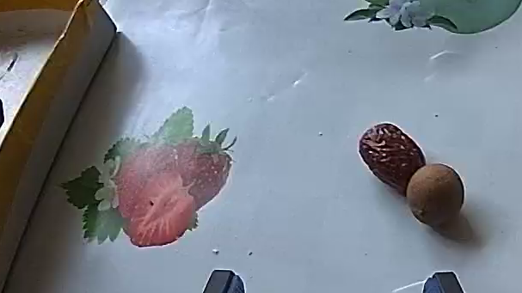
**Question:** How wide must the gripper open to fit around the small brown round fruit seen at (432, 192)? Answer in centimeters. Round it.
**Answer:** 2 cm

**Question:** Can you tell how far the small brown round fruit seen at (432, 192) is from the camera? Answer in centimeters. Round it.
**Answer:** 19 cm

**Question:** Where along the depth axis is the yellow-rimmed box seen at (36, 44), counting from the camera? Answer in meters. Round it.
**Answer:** 0.32 m

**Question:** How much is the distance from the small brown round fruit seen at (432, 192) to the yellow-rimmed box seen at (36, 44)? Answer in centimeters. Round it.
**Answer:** 29 cm

